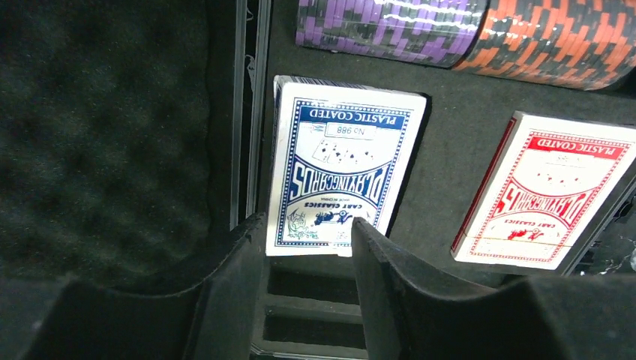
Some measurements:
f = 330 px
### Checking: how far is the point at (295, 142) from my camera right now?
I'd estimate 14.4 cm.

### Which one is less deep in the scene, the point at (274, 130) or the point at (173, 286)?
It looks like the point at (173, 286) is nearer.

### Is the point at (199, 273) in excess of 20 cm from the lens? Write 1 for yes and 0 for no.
0

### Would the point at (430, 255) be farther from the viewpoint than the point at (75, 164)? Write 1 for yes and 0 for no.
1

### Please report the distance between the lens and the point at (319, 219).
Its depth is about 16.9 cm.

